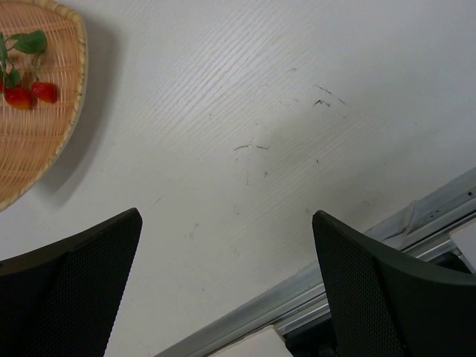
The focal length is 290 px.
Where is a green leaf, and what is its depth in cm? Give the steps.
Pixel: (32, 44)
Opposite edges: (15, 44), (46, 41)
Apparent size = √((46 − 15)² + (44 − 41)²) = 31 px
True size ≈ 3.1 cm
Distance from the camera = focal length × true size ÷ apparent size = 290 × 3.1 ÷ 31 = 29.0 cm
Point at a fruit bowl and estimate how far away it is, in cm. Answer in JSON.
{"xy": [35, 134], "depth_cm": 33.0}
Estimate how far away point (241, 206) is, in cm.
30.5
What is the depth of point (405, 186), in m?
0.26
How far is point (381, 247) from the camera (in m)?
0.09
